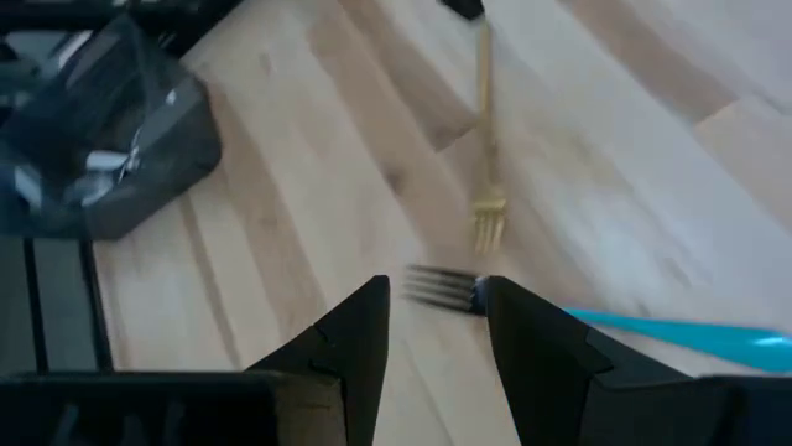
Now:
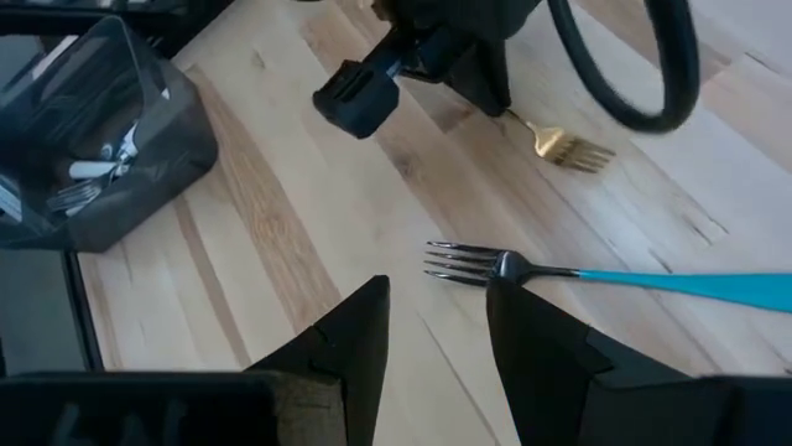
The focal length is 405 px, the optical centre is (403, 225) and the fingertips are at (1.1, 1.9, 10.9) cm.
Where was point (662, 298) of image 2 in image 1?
[636, 341]
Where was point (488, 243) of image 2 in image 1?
[469, 268]
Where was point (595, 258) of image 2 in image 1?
[574, 294]
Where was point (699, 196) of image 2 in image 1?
[684, 239]
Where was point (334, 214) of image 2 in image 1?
[326, 224]
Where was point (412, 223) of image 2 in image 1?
[398, 241]
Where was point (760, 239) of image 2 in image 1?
[737, 291]
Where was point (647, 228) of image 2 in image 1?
[628, 268]
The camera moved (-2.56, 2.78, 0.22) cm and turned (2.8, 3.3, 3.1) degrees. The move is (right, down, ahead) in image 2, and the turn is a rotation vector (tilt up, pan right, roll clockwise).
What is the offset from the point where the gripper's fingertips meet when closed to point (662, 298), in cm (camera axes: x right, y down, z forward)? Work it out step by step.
In image 1: (636, 341)
Lens distortion: small
Corrected for the turn = (636, 341) rotated by (-2.8, -3.3, -3.1) degrees = (615, 347)
Shift in y = 347 − 298 = 49 px
Pixels from centre = 347 − 225 = 122 px
Depth = (focal length × move down − pixels from centre × move ahead) ÷ shift = (405 × 2.78 − 122 × 0.22) ÷ 49 = (1125.9 − 26.84) ÷ 49 = 1099.06 ÷ 49 = 22.4 cm
Right of the camera ≈ 14.5 cm
Down from the camera ≈ 4.1 cm
From the fingertips = (right, down, depth) − fingertips = (14.5, 4.1, 22.4) − (1.1, 1.9, 10.9) = (13.4, 2.2, 11.5) cm
If I closed now, would that point be between the fingertips? no
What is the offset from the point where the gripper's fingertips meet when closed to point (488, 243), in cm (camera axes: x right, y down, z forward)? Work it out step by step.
In image 1: (469, 268)
Lens distortion: small
Corrected for the turn = (469, 268) rotated by (-2.8, -3.3, -3.1) degrees = (448, 285)
Shift in y = 285 − 243 = 42 px
Pixels from centre = 285 − 225 = 60 px
Depth = (focal length × move down − pixels from centre × move ahead) ÷ shift = (405 × 2.78 − 60 × 0.22) ÷ 42 = (1125.9 − 13.2) ÷ 42 = 1112.7 ÷ 42 = 26.5 cm
Right of the camera = (x − centre x) × depth ÷ focal length = (488 − 403) × 26.5 ÷ 405 = 5.6 cm
Down from the camera = (y − centre y) × depth ÷ focal length = (243 − 225) × 26.5 ÷ 405 = 1.2 cm
From the fingertips = (right, down, depth) − fingertips = (5.6, 1.2, 26.5) − (1.1, 1.9, 10.9) = (4.5, -0.7, 15.6) cm
If I closed now, would that point be between the fingertips? no
